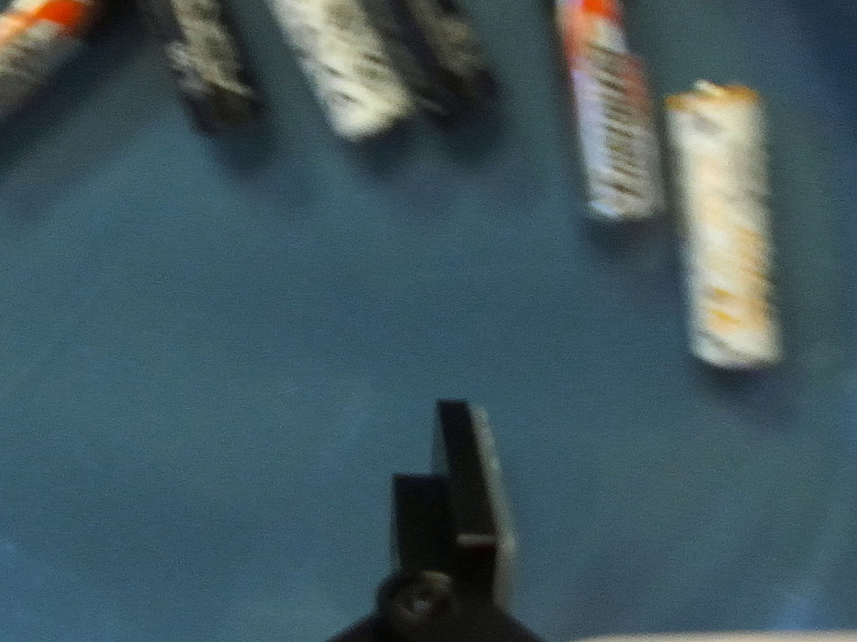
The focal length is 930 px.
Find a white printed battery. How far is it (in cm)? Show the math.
Location: (713, 115)
Endpoints: (710, 83), (740, 368)
Size in pixels = sqrt((740 - 710)**2 + (368 - 83)**2) = 287 px
True size ~ 5.2 cm
Depth = focal length * true size / size in pixels = 930 * 5.2 / 287 = 16.9 cm
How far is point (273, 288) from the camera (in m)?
0.187
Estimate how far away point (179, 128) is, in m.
0.178
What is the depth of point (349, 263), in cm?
18.4
